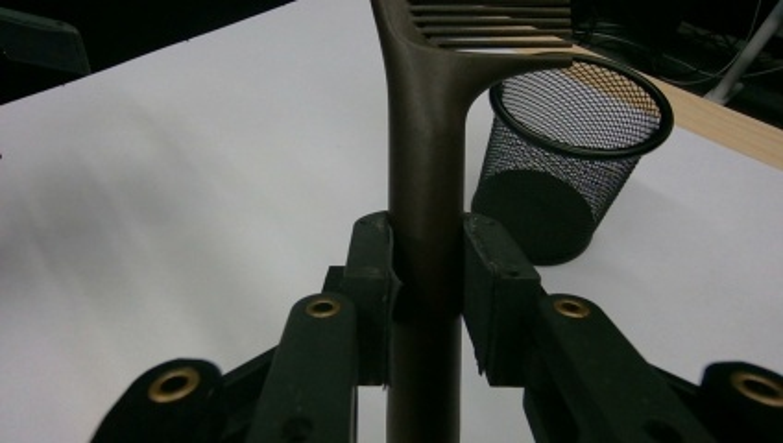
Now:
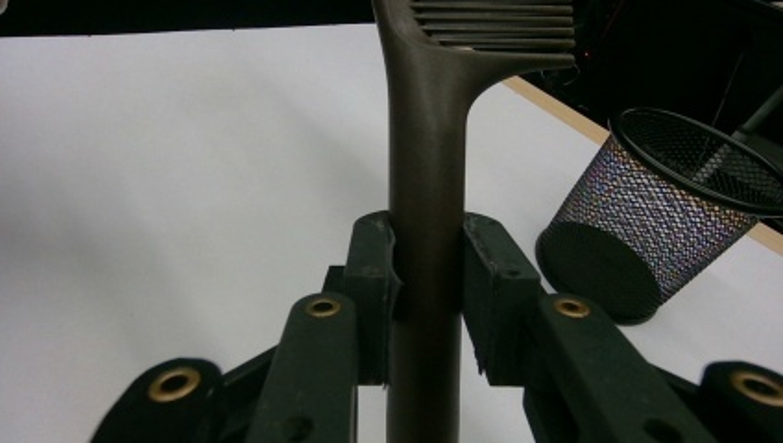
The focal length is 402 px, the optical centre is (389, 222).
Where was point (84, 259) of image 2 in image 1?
[82, 291]
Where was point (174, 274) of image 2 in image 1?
[150, 290]
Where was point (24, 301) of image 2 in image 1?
[45, 331]
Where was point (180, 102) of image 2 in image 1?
[144, 131]
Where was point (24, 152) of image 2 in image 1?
[28, 209]
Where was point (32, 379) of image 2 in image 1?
[58, 387]
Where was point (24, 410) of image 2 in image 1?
[56, 409]
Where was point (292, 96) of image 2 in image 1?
[243, 99]
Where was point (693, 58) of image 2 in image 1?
out of view
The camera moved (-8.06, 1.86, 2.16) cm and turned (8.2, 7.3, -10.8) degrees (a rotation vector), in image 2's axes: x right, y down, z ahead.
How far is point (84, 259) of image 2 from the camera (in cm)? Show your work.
Same point in image 1: (82, 291)
Lens distortion: small
Corrected for the turn = (82, 291) rotated by (-8.2, -7.3, 10.8) degrees = (-33, 290)
Shift in x = -33 - 84 = -117 px
Pixels from centre = -33 - 389 = -422 px
Depth = (focal length * move right - pixels from centre * move ahead) / shift = (402 * (-8.06) - (-422) * 2.16) / (-117) = (-3240.12 - (-911.52)) / (-117) = -2328.6 / (-117) = 19.9 cm
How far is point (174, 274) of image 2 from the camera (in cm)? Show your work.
Same point in image 1: (150, 290)
Lens distortion: small
Corrected for the turn = (150, 290) rotated by (-8.2, -7.3, 10.8) degrees = (51, 302)
Shift in x = 51 - 174 = -123 px
Pixels from centre = 51 - 389 = -338 px
Depth = (focal length * move right - pixels from centre * move ahead) / shift = (402 * (-8.06) - (-338) * 2.16) / (-123) = (-3240.12 - (-730.08)) / (-123) = -2510.04 / (-123) = 20.4 cm
